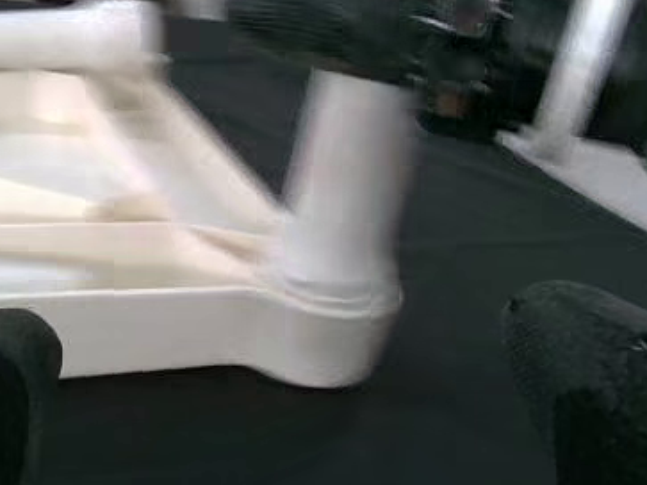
point (291, 255) rearward offset from point (612, 120) - 4.0 cm
point (221, 177) distance from lens - 35.6 cm
point (41, 166) depth - 33.4 cm
point (45, 134) depth value - 36.6 cm
point (475, 36) distance to camera - 20.4 cm
point (314, 207) observed depth - 24.2 cm
